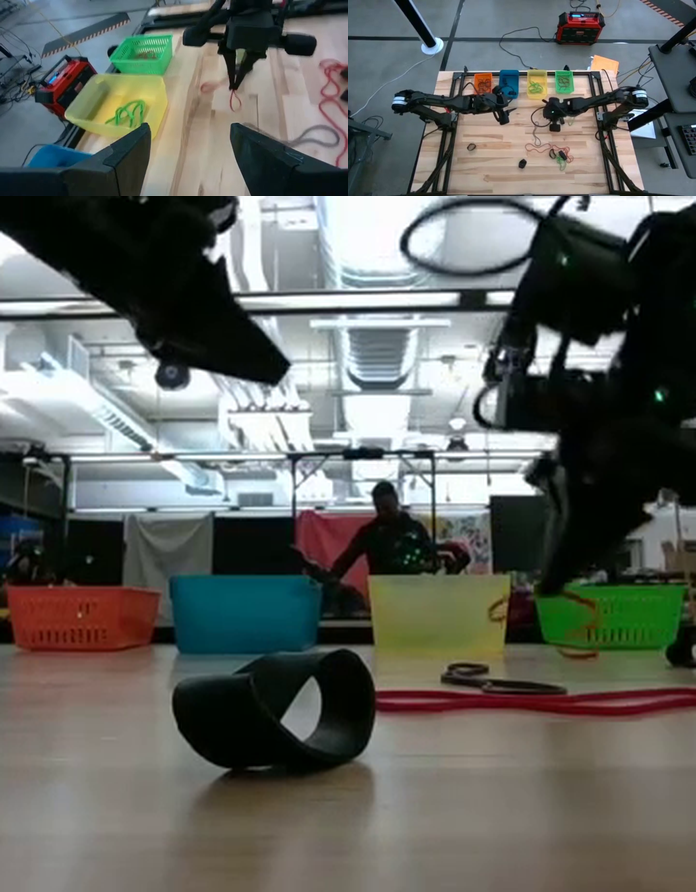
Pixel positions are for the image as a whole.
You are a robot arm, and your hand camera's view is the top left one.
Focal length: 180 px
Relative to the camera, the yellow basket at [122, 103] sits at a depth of 0.42 m.
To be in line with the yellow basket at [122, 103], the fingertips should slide 0.14 m left.
